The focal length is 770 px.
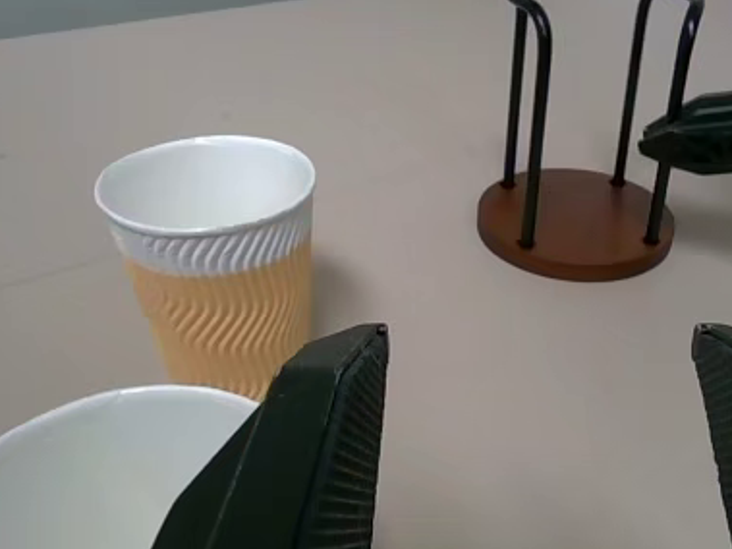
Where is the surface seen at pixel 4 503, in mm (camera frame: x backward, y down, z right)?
(-170, 49, -76)

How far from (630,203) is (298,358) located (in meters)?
0.355

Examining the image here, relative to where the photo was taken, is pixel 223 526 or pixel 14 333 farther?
pixel 14 333

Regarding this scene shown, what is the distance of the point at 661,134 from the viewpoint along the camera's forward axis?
335 millimetres

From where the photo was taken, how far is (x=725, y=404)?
89 millimetres

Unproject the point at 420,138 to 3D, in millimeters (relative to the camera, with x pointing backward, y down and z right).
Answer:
(-502, -89, 36)

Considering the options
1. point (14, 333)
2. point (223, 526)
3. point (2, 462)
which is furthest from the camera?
point (14, 333)

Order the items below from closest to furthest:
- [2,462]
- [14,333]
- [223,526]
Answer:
[223,526]
[2,462]
[14,333]

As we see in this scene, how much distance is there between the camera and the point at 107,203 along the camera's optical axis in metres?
0.265

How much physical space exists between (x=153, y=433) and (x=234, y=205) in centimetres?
13.5

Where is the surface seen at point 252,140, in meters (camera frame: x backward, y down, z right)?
(-0.301, -0.052, -0.043)

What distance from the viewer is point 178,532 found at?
6.7 centimetres

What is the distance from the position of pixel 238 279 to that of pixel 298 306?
0.124 feet

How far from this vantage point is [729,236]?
1.257ft

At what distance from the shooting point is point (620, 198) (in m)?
0.410

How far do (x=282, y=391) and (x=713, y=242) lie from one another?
35.7 centimetres

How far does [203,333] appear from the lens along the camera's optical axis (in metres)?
0.269

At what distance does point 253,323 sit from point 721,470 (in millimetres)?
199

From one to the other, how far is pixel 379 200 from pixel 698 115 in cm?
18.0

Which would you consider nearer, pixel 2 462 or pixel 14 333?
pixel 2 462

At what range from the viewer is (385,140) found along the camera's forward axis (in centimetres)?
50.1

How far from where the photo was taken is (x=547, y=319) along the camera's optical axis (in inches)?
13.21
